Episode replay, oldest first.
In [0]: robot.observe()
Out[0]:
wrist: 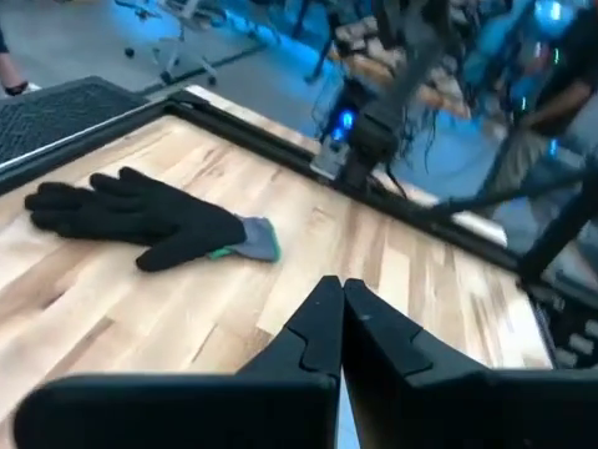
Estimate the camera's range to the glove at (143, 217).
47.9 cm
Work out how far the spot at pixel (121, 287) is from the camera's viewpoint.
41.6 cm
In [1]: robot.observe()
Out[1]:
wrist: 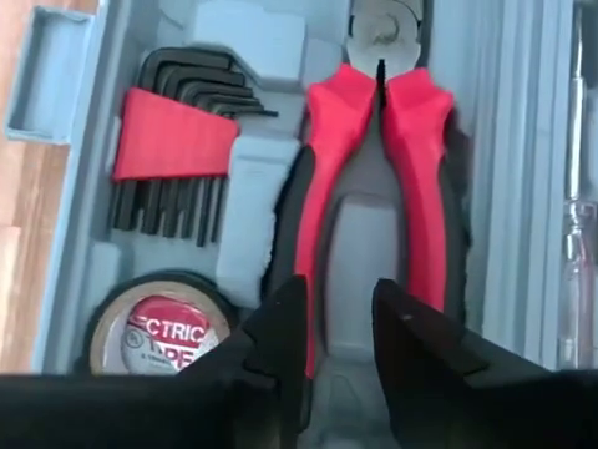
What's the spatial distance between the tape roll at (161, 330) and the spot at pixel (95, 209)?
4.1 cm
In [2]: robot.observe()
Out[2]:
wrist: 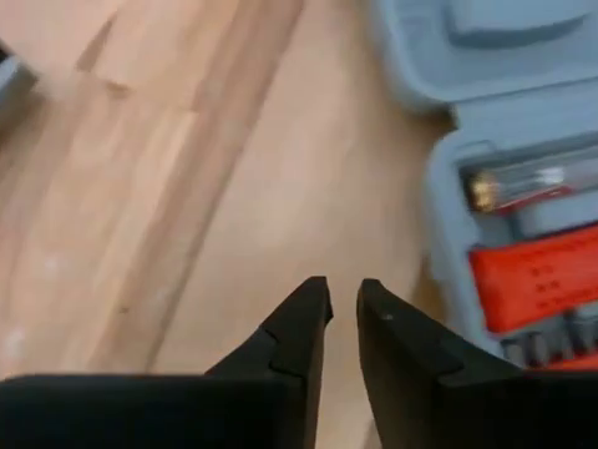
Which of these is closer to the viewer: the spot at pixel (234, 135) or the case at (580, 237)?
The case at (580, 237)
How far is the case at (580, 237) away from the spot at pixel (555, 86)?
5.0 cm
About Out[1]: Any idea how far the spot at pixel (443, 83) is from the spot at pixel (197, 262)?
9.7 cm
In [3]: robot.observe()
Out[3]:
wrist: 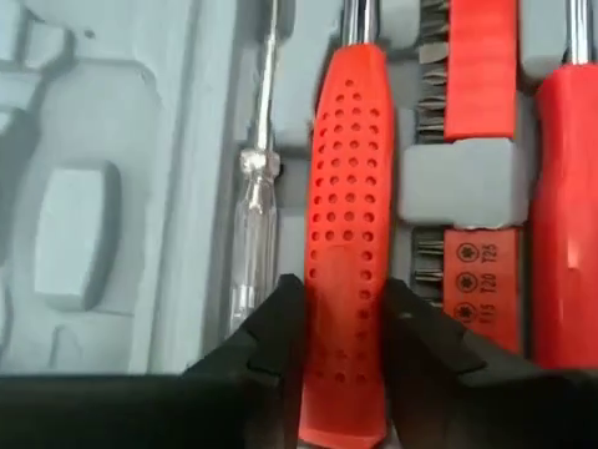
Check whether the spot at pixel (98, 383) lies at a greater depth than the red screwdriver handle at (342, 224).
No
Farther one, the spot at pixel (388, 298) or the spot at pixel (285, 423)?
The spot at pixel (388, 298)
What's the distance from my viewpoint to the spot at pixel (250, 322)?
7.5 cm
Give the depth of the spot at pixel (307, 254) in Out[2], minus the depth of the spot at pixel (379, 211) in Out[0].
-62.3 cm
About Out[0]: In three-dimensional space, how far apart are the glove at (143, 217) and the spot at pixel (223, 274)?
11.6 cm
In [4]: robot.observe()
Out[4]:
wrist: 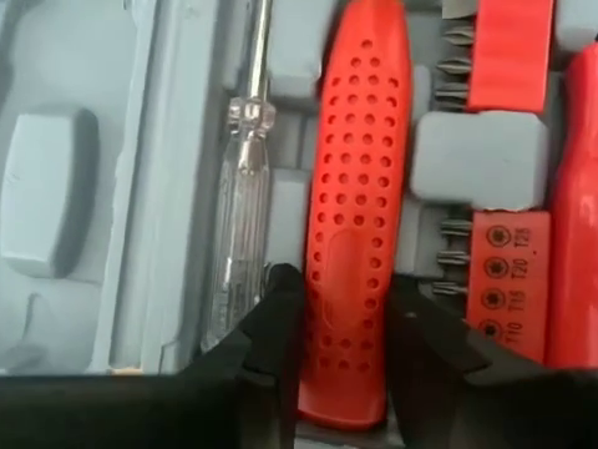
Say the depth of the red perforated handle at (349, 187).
9.2 cm
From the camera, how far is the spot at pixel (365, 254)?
9.1 cm
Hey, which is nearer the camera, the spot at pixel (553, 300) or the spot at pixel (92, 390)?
The spot at pixel (92, 390)
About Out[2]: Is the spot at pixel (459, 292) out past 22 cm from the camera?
No
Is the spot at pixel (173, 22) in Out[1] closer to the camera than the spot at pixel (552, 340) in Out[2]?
No
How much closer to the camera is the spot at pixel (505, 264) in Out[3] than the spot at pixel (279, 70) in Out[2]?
4.8 cm
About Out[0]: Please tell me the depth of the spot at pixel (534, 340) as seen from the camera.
59.7 cm
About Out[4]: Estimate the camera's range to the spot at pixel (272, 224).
9.9 cm
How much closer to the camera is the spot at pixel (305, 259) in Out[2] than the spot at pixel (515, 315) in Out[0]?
49.8 cm
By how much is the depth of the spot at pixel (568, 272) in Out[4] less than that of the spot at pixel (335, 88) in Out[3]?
3.1 cm
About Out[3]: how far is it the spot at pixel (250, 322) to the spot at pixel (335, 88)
7.2 cm
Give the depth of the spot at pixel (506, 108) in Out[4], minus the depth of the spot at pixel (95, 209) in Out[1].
-3.3 cm
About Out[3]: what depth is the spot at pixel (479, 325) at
9.7 cm
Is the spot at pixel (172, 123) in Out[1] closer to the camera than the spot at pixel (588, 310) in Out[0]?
Yes
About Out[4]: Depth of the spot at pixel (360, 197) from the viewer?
9.3 cm
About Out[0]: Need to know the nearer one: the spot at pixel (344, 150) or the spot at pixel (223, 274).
The spot at pixel (223, 274)
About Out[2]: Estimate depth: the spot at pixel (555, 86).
12.9 cm
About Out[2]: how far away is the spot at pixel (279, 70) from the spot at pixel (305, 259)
6.9 cm
